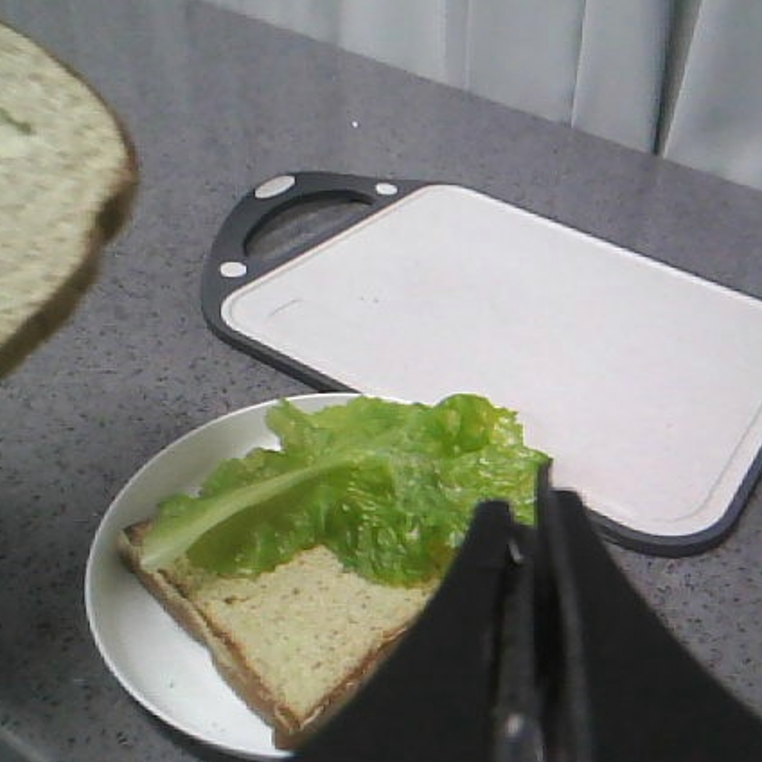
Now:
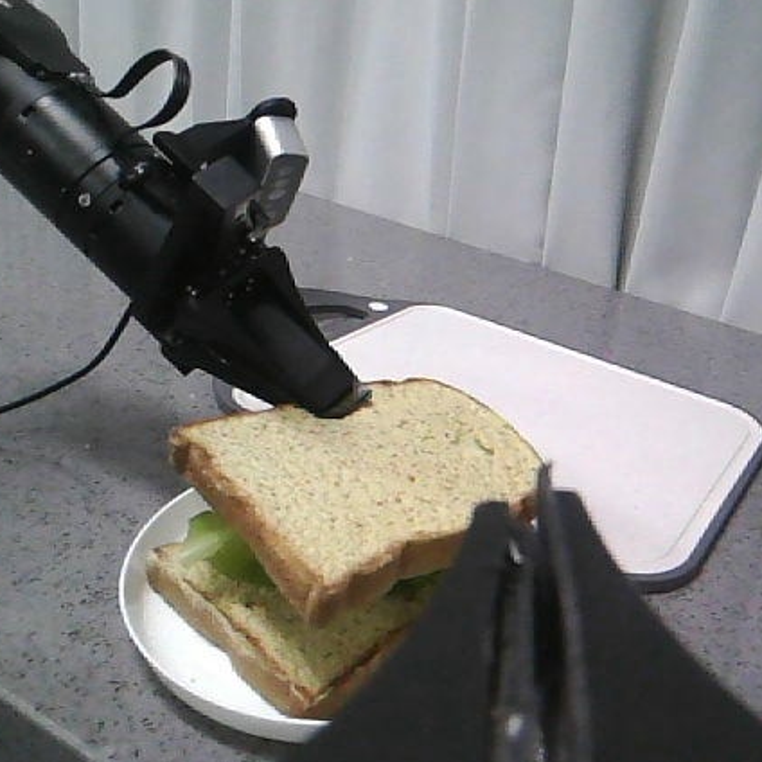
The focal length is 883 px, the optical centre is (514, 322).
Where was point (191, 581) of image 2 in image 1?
[165, 571]
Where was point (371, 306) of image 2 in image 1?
[378, 189]
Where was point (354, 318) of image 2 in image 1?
[360, 204]
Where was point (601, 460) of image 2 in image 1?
[630, 385]
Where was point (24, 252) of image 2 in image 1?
out of view
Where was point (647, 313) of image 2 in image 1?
[689, 185]
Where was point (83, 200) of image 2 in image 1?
moved
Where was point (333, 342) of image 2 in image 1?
[335, 238]
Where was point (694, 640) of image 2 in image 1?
[728, 616]
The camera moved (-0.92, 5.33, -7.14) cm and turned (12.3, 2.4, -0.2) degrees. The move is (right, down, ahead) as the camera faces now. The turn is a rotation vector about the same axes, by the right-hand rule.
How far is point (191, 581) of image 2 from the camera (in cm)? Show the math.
Match in image 1: (165, 571)
Lens distortion: small
With the camera's turn undone = (165, 571) rotated by (-12.3, -2.4, 0.2) degrees = (86, 798)
Disparity in y = 798 - 581 = 217 px
Pixels from centre = 798 - 322 = 476 px
Depth = (focal length × move down - pixels from centre × move ahead) / disparity = (883 × 5.33 - 476 × (-7.14)) / 217 = (4706.39 - (-3398.64)) / 217 = 8105.03 / 217 = 37.4 cm
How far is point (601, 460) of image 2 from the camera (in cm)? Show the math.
Match in image 1: (630, 385)
Lens distortion: small
With the camera's turn undone = (630, 385) rotated by (-12.3, -2.4, 0.2) degrees = (596, 581)
Disparity in y = 581 - 460 = 121 px
Pixels from centre = 581 - 322 = 259 px
Depth = (focal length × move down - pixels from centre × move ahead) / disparity = (883 × 5.33 - 259 × (-7.14)) / 121 = (4706.39 - (-1849.26)) / 121 = 6555.65 / 121 = 54.2 cm
